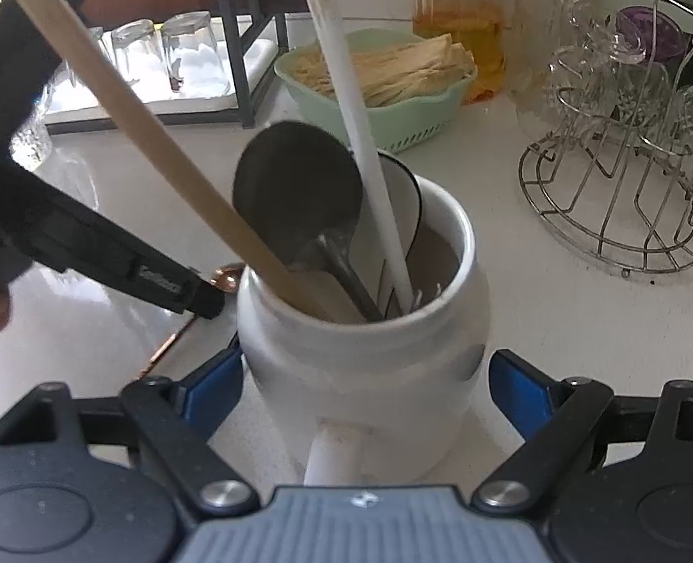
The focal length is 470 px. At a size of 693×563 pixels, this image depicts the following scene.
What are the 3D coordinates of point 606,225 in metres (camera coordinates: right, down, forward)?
(0.186, -0.038, 0.302)

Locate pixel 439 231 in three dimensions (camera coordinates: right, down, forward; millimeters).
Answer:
(26, -14, 131)

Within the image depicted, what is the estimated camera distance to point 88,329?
0.273 m

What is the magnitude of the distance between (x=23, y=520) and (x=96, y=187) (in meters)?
0.388

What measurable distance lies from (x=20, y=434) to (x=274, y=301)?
6.4 centimetres

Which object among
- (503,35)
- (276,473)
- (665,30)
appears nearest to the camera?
(276,473)

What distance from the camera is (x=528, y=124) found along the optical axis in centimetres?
39.2

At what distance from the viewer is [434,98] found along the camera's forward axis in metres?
0.316

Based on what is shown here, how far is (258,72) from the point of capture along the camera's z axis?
1.428 feet

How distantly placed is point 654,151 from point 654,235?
9.8 cm

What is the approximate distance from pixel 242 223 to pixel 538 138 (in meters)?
0.357

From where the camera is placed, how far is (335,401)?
0.375ft

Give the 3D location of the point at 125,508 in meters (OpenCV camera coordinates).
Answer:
(-0.028, 0.029, 0.051)

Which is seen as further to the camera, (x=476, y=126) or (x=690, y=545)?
(x=476, y=126)

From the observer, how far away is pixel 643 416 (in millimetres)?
80

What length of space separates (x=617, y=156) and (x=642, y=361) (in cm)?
20.3

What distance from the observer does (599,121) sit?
0.308 meters

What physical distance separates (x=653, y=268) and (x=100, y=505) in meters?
0.332

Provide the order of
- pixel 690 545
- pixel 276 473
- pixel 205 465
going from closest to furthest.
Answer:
pixel 690 545 → pixel 205 465 → pixel 276 473

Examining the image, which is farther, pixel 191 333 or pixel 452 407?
pixel 191 333

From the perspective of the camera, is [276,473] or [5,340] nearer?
[276,473]

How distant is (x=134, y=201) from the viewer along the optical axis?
352 mm

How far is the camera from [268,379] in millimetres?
123
